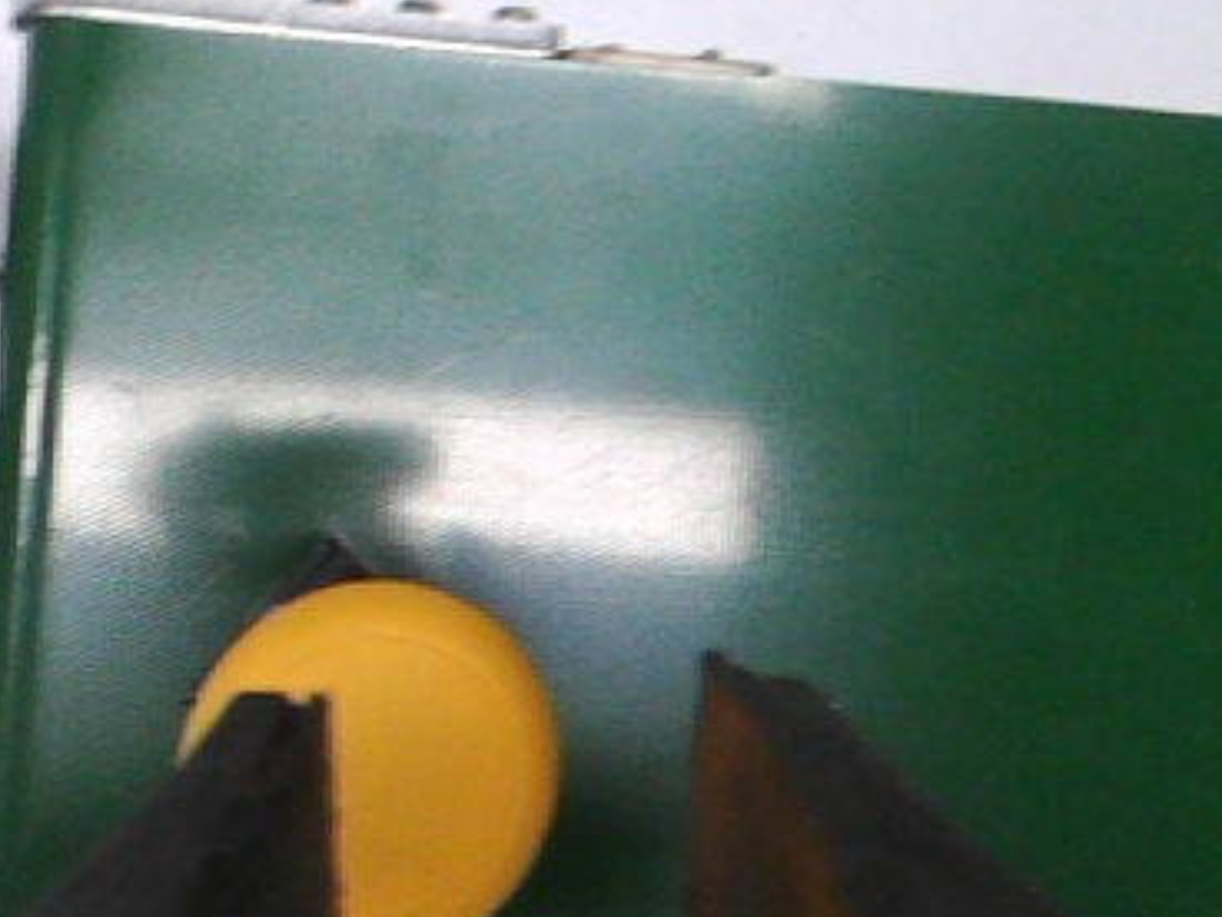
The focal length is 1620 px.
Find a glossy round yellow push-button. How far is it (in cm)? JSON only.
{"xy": [443, 719], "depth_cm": 17.1}
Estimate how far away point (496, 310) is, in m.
0.241
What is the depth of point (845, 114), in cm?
24.6
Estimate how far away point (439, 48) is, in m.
0.240
